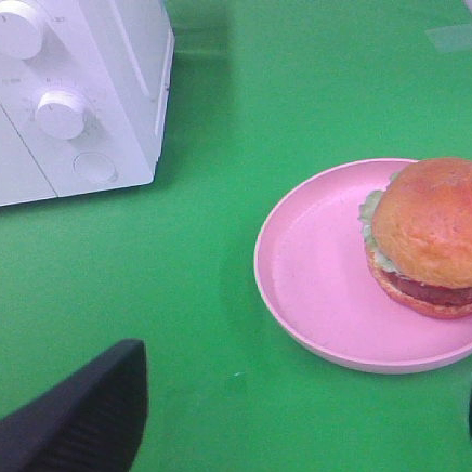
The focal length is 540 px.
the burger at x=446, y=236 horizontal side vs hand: Right
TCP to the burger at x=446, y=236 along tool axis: 19.8 centimeters
